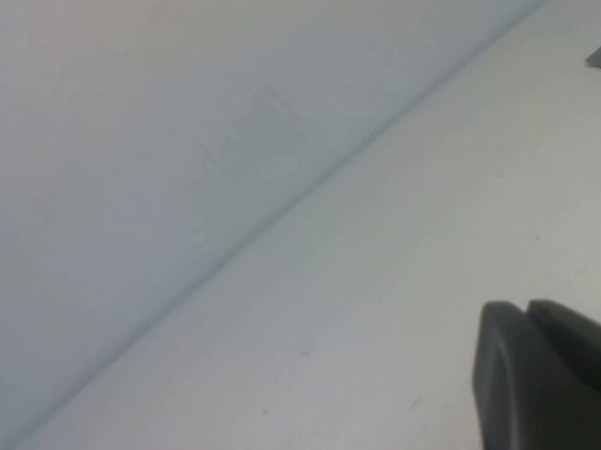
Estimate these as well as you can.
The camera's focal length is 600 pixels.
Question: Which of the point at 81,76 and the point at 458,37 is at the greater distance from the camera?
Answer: point at 458,37

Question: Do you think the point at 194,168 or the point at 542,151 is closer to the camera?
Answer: point at 542,151

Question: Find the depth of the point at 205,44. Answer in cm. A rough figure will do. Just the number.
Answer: 73

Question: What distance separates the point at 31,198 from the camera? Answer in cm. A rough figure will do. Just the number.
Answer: 73

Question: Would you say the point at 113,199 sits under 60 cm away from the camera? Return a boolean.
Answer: false

